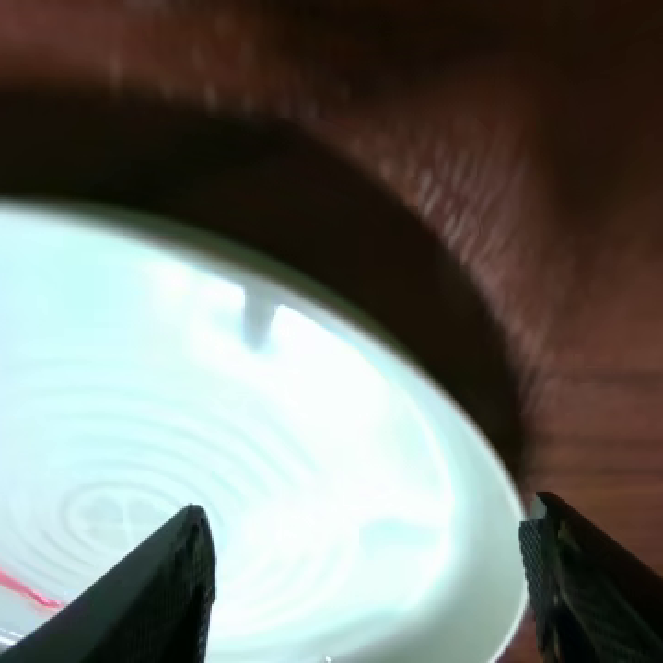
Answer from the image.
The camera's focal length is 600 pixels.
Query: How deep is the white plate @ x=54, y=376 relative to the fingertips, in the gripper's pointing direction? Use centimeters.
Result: about 3.3 centimeters
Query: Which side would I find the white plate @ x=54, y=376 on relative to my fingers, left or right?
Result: left
